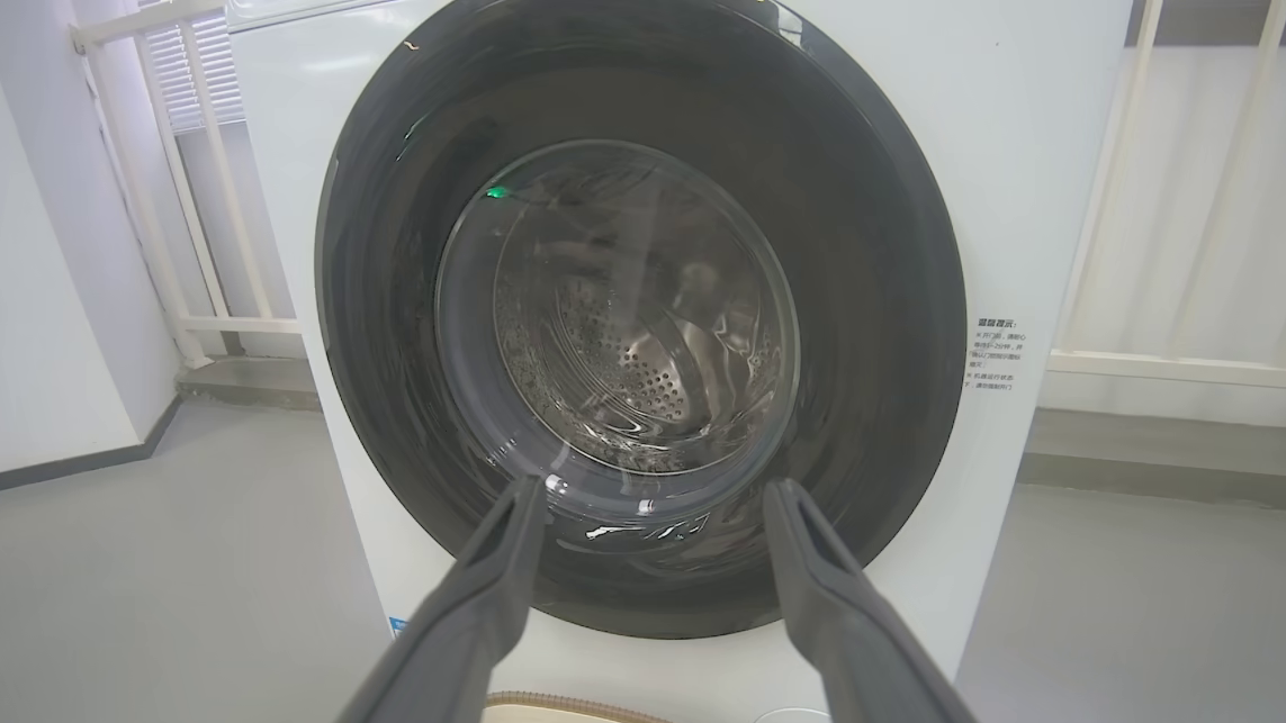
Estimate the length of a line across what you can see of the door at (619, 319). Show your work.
Actual size ≈ 43.7 cm
Edge pixels: (320, 319), (964, 319)
Size in pixels = 964 - 320 = 644 px
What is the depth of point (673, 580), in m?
0.421
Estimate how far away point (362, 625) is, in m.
0.740
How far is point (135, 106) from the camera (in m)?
1.277
